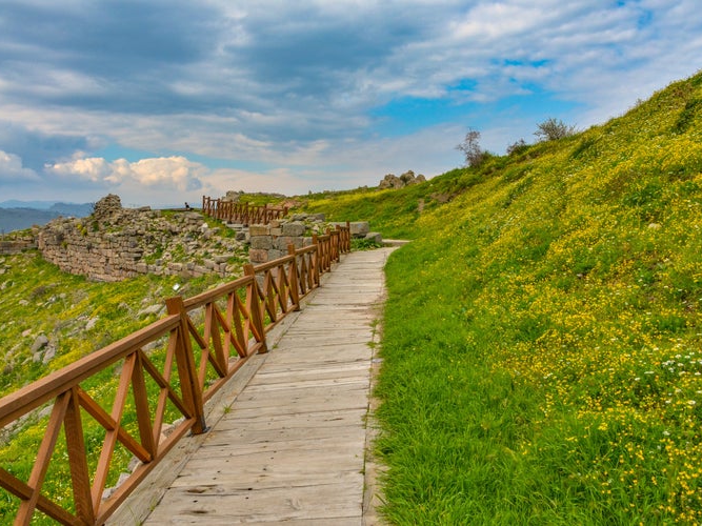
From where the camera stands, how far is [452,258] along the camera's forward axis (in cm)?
1169

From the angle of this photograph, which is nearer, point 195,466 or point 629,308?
point 195,466

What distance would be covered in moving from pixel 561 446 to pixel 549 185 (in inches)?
476

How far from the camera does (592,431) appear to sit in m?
3.52

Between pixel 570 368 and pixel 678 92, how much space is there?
1660 centimetres

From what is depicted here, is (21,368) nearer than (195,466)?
No

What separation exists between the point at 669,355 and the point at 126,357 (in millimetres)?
5118

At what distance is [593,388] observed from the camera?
4.21 metres

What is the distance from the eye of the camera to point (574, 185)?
11215 millimetres

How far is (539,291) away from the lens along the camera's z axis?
6.89 m

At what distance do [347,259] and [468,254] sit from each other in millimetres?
7466

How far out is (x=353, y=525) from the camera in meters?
3.16

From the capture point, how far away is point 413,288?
34.3 feet

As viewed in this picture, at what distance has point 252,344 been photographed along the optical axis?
7393 mm

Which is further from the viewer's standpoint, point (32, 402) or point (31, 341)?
point (31, 341)

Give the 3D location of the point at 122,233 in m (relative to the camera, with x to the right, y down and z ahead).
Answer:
(-15.25, -2.00, 27.11)

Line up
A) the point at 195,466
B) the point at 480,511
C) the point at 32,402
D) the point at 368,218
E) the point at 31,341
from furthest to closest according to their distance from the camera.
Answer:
the point at 368,218
the point at 31,341
the point at 195,466
the point at 480,511
the point at 32,402

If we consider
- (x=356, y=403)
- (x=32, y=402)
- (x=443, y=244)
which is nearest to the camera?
(x=32, y=402)

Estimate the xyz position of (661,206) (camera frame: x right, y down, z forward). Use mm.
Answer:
(5497, -1000, 7611)

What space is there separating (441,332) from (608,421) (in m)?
3.17

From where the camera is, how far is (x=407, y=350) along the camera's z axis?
21.0 ft

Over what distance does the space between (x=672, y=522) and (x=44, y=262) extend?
42.9 m

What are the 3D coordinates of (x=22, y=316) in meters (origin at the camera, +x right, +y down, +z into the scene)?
(-19.06, 3.08, 23.34)
